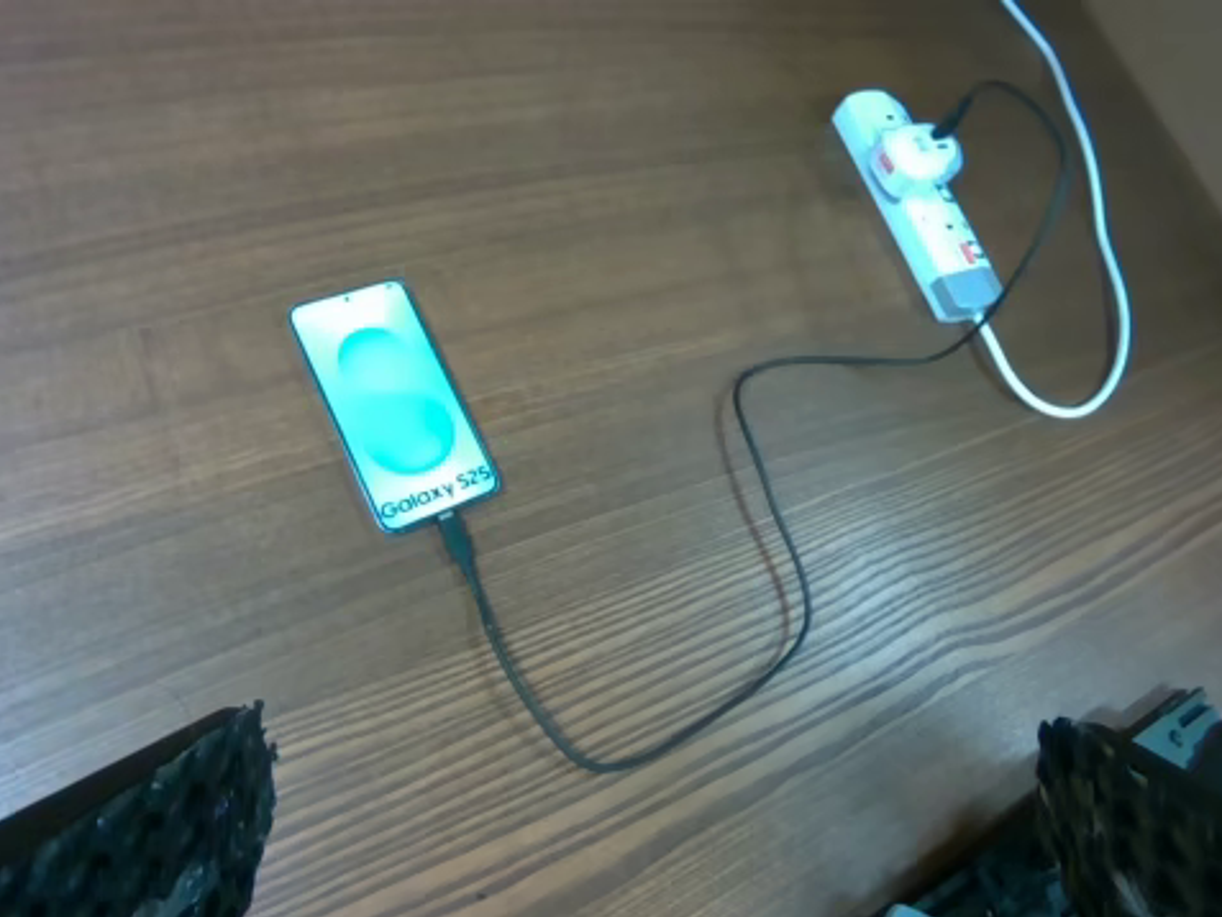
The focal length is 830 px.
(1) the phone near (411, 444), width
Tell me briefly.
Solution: Edge to edge, the phone near (411, 444) spans 0.068 meters.
